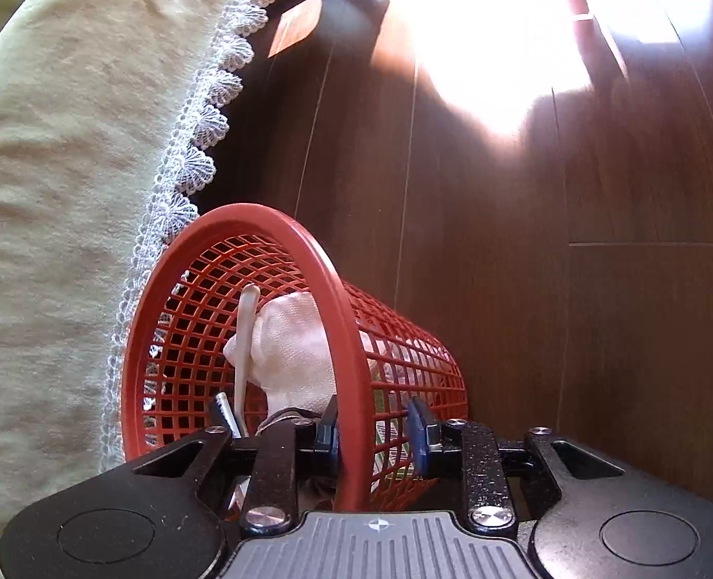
Q: I need to know which of pixel x=354, y=60 and pixel x=37, y=199 is farther from the camera.
A: pixel x=354, y=60
Q: Given pixel x=680, y=398 and pixel x=227, y=555, return the one farther from the camera.
A: pixel x=680, y=398
Q: How far apart are pixel x=680, y=398 and pixel x=354, y=60 in real space, point to point, in cm? Just the number.
A: 48.9
Q: What's the range from the camera to pixel x=77, y=393, in cm? Just the number.
A: 30.5
Q: Pixel x=109, y=287 is how far from the camera, in cm? Just the number.
A: 33.9
Q: Give the depth of pixel x=110, y=65 relative to the camera. Measure in cm. Just the number.
A: 31.7
